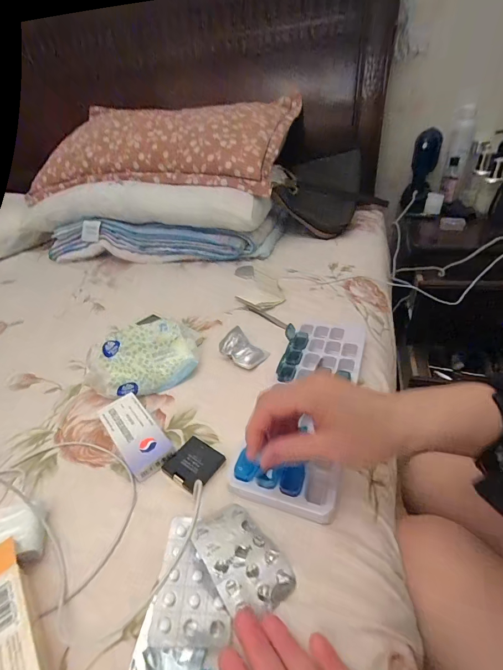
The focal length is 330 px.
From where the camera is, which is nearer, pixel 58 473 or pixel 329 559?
pixel 329 559

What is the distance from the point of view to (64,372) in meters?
0.482

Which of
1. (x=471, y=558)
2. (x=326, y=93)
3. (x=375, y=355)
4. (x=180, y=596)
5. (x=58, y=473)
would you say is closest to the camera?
(x=180, y=596)

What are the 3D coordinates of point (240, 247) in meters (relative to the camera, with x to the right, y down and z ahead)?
(-0.026, -0.202, 0.752)

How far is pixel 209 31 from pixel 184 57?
18.6 centimetres

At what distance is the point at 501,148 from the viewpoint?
2.810 feet

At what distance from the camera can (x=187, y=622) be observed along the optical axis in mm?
227

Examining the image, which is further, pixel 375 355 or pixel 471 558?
pixel 375 355

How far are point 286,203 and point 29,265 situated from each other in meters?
0.703

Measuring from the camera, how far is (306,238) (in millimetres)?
831

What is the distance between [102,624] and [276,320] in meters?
0.426

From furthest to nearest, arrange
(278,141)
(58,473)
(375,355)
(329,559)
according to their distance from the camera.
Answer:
(278,141), (375,355), (58,473), (329,559)

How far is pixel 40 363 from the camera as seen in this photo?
50.9 cm

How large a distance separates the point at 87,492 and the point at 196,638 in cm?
17.2

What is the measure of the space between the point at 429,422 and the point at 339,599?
0.487 ft

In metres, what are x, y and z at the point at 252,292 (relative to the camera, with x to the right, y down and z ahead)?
(0.002, -0.082, 0.630)

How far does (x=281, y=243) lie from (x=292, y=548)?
2.231 feet

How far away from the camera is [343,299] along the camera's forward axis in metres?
0.592

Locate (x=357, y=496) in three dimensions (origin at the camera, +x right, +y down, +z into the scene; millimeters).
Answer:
(99, 152, 306)

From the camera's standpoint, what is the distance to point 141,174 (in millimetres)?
830

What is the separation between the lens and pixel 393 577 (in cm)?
26.4

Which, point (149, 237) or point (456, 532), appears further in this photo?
point (149, 237)

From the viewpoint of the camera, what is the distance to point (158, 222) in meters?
0.826
